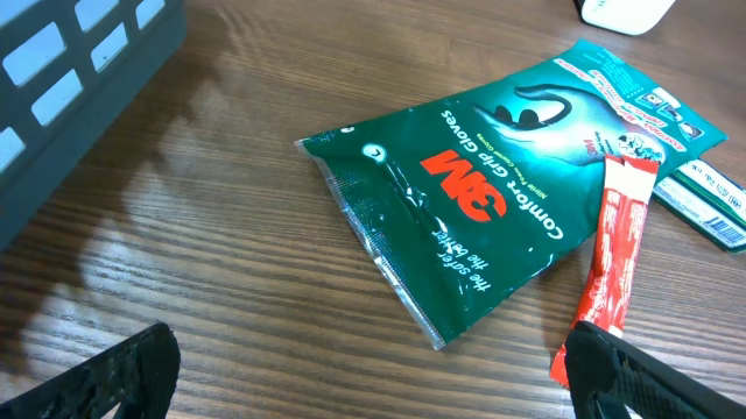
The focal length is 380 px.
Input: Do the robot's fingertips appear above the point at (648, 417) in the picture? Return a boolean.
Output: true
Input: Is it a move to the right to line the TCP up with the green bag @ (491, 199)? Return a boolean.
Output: true
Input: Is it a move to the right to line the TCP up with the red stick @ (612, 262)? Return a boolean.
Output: true
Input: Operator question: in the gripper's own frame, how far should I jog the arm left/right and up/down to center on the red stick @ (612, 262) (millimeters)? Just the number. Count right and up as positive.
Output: 135, -47
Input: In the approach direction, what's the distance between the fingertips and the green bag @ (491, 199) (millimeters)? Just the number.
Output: 133
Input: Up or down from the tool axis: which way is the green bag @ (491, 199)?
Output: down
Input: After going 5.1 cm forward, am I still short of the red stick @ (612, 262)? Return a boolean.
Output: true
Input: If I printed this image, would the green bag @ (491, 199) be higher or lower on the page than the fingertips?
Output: higher
